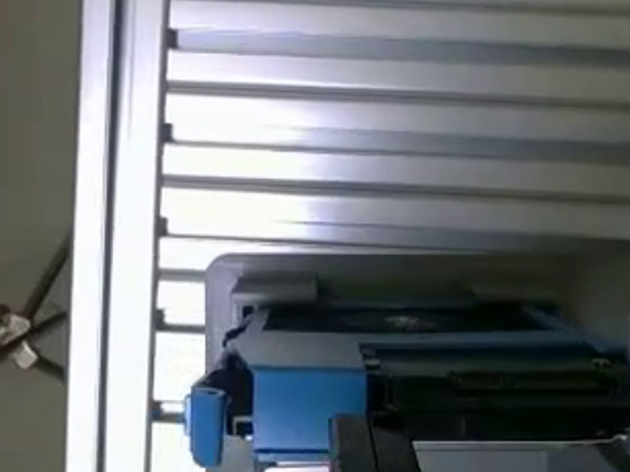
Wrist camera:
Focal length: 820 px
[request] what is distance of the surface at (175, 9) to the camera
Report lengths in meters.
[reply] 0.343 meters.
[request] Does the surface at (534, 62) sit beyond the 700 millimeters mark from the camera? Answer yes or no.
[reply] no
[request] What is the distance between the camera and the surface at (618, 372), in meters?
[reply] It's 0.200 meters away.
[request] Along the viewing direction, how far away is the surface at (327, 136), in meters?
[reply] Maybe 0.344 meters.
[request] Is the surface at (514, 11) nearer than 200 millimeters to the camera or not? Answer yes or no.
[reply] no
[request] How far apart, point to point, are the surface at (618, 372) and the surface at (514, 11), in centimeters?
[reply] Around 19.1 centimeters, point to point.
